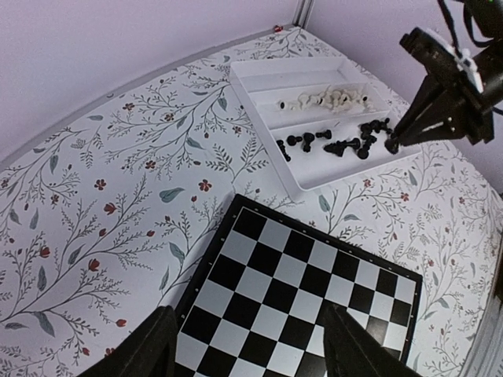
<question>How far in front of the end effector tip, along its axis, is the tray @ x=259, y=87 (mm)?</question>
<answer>422 mm</answer>
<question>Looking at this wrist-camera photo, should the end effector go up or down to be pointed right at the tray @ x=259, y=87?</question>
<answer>up</answer>
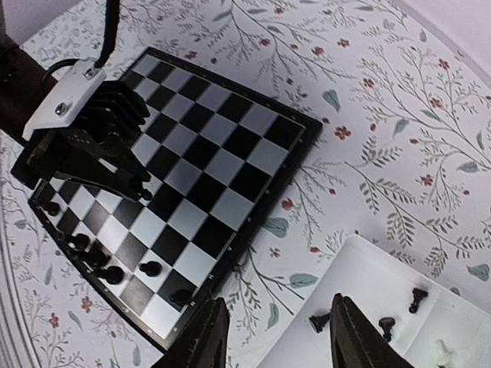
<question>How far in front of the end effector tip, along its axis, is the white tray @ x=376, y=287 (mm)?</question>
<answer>110 mm</answer>
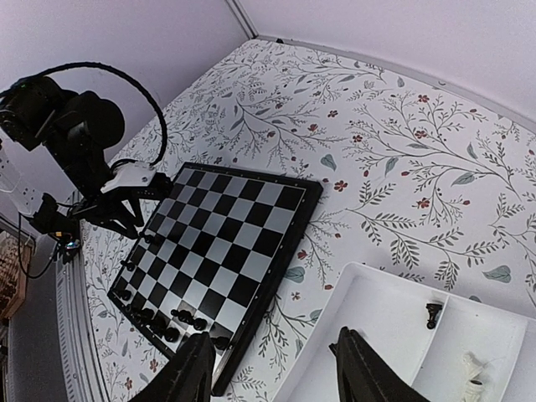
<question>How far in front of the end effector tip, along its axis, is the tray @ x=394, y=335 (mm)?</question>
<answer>91 mm</answer>
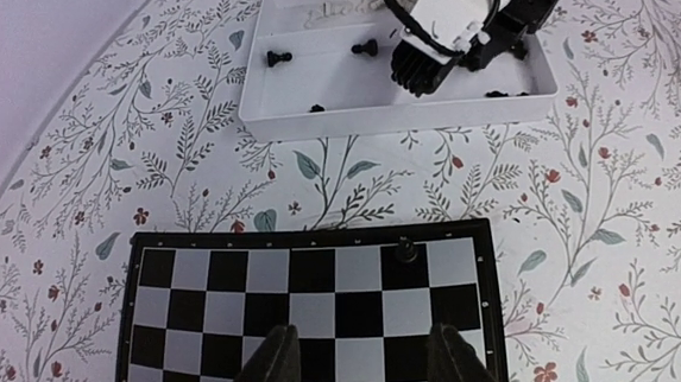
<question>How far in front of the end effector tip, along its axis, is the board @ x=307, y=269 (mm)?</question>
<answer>142 mm</answer>
